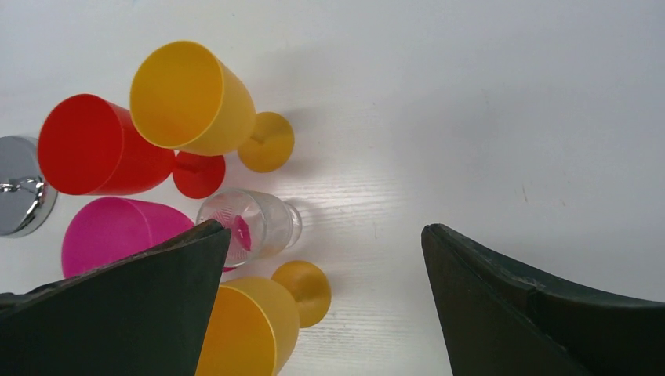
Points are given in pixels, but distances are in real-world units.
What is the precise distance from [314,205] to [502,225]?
0.663 ft

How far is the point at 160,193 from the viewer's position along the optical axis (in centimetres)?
44.1

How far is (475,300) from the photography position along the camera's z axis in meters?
0.096

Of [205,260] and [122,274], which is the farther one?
[205,260]

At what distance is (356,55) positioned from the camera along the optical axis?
40.1 centimetres

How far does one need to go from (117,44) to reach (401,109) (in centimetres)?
41.6

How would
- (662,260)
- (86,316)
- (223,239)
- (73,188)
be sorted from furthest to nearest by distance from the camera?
1. (662,260)
2. (73,188)
3. (223,239)
4. (86,316)

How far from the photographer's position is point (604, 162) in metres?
0.334

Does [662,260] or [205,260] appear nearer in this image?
[205,260]

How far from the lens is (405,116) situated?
0.381m

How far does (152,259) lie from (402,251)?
30.7cm

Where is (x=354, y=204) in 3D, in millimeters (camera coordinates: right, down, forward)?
(27, 20, 384)

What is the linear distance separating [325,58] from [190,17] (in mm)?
206

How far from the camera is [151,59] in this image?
0.869 ft

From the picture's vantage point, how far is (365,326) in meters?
0.368

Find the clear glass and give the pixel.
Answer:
(251, 223)

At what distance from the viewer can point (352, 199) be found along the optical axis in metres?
0.385

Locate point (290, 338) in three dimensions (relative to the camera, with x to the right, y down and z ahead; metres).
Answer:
(-0.028, 0.108, 0.239)
